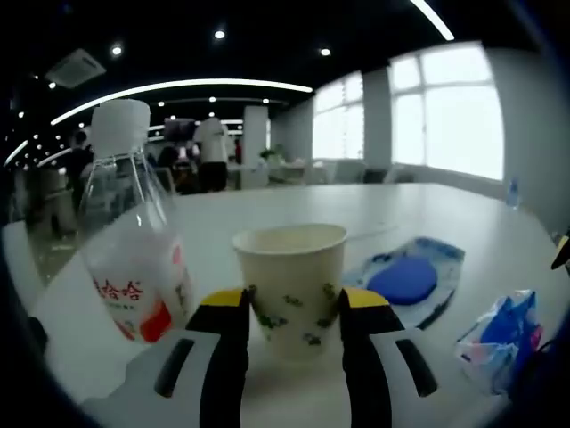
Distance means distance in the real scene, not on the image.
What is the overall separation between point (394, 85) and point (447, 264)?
3106 mm

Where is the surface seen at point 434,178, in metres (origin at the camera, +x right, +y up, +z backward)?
(1.793, 0.385, -1.889)

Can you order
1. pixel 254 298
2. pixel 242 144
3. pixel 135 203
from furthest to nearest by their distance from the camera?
pixel 242 144, pixel 254 298, pixel 135 203

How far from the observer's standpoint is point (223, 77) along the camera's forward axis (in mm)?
3156

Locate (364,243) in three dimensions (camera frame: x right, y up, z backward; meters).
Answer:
(0.129, -0.062, -0.318)

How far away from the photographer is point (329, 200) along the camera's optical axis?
668 millimetres

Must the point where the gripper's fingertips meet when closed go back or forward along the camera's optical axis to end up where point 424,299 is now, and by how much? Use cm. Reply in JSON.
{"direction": "forward", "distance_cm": 2.6}

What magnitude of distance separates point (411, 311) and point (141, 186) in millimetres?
227

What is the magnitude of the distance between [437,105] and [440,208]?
2.119 metres

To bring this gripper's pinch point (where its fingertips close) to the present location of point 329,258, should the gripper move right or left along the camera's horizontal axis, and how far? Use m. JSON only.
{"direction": "right", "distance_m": 0.020}

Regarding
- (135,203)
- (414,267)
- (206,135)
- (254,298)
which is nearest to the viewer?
(135,203)

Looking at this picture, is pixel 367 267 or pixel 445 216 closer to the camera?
pixel 367 267

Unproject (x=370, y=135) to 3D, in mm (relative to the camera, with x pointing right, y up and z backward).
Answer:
(1297, 1224, -2821)

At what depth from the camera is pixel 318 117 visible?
411.4 cm

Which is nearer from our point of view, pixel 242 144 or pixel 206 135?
pixel 206 135

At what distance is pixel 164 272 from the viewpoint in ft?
0.215

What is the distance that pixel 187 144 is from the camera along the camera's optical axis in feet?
8.536

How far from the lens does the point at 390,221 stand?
1.433ft

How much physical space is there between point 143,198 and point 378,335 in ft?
0.366

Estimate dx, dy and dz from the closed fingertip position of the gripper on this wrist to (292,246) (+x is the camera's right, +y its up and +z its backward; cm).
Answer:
(0.3, 2.6, -0.1)

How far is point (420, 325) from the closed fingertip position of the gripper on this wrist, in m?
0.142

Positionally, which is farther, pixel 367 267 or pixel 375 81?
pixel 375 81

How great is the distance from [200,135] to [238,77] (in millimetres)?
2371

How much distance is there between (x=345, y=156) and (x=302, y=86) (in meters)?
1.947

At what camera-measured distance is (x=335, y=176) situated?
2.380 meters

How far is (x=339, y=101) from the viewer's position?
338.7 cm

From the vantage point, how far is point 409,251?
0.791 feet
